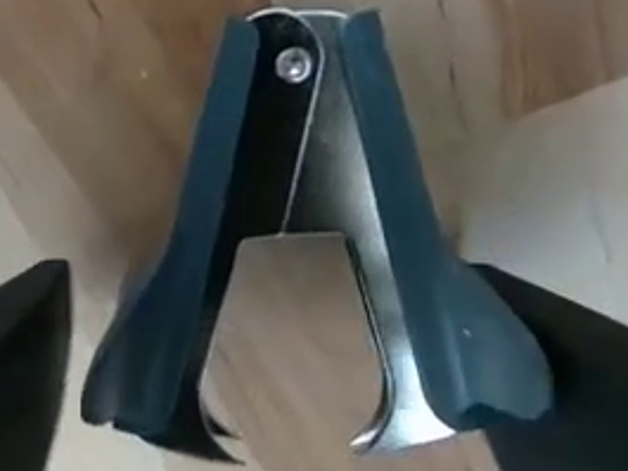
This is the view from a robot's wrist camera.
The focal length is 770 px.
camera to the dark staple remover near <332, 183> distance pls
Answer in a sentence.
The camera's distance to the dark staple remover near <332, 183> comes out to 9.2 cm.
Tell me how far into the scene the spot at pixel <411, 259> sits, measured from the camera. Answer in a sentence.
The spot at pixel <411, 259> appears at a camera distance of 9.1 cm.
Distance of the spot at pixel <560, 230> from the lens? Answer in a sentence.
The camera is separated from the spot at pixel <560, 230> by 11.7 cm.
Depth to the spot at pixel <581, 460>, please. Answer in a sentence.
The spot at pixel <581, 460> sits 8.5 cm from the camera.
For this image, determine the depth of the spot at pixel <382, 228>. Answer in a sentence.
The camera's distance to the spot at pixel <382, 228> comes out to 9.1 cm.
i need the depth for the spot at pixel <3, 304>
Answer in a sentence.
Seen from the camera, the spot at pixel <3, 304> lies at a depth of 8.5 cm.
